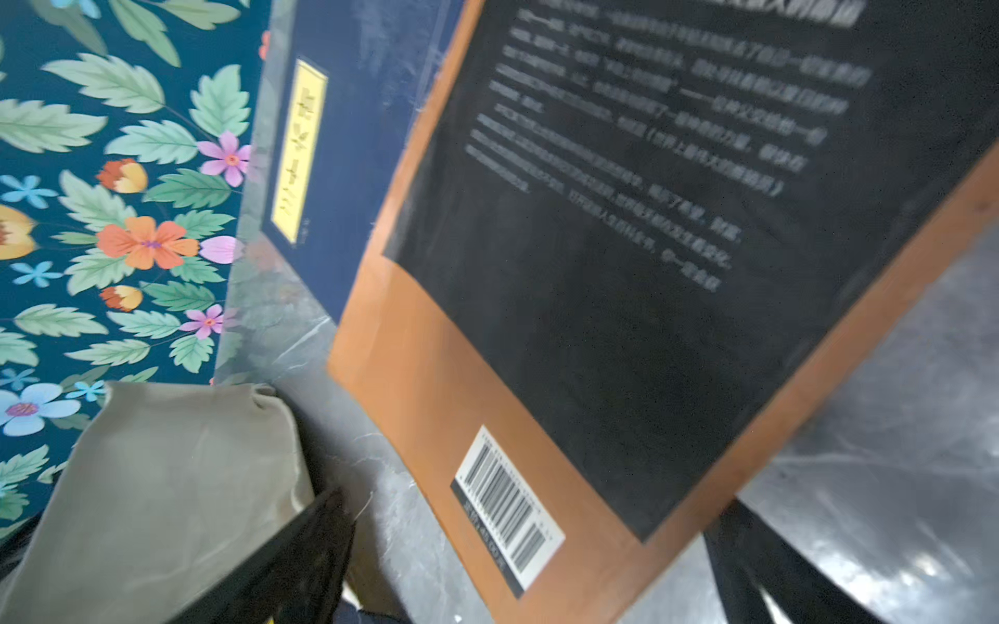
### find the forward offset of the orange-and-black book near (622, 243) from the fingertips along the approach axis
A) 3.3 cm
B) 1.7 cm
A

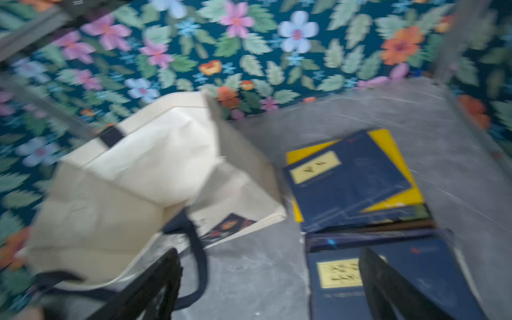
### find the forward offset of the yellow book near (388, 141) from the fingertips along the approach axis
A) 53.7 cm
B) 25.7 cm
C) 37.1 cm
B

